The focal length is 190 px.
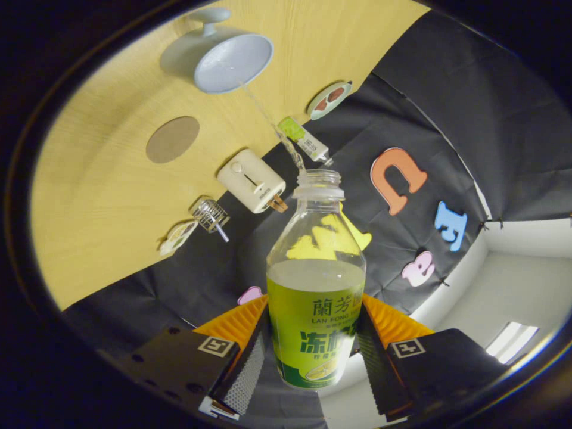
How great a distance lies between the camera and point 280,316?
9.4 cm

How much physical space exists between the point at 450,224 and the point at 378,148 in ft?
2.377

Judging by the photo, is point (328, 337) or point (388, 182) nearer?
point (328, 337)

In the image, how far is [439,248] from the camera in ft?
2.888

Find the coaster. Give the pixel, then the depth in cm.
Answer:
(172, 139), 29.7 cm

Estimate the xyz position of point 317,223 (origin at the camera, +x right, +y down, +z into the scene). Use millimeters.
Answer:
(17, 5, 103)

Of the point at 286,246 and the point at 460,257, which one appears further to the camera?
the point at 460,257

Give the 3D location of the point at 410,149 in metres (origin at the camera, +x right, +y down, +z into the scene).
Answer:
(0.612, -0.386, 0.766)

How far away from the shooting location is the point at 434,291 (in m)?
0.935

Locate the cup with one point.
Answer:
[220,53]

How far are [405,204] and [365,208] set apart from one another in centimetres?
23.3

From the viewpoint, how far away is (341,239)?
9.9 centimetres

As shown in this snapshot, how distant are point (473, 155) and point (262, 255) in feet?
4.349

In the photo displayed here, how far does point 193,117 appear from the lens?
29.1 centimetres

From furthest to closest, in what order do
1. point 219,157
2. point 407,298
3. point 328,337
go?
point 407,298 → point 219,157 → point 328,337

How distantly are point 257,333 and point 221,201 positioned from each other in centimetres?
77.9

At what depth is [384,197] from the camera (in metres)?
0.827

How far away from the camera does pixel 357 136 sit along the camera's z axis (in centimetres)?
76.0

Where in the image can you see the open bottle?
(314,280)

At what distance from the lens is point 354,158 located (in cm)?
78.5
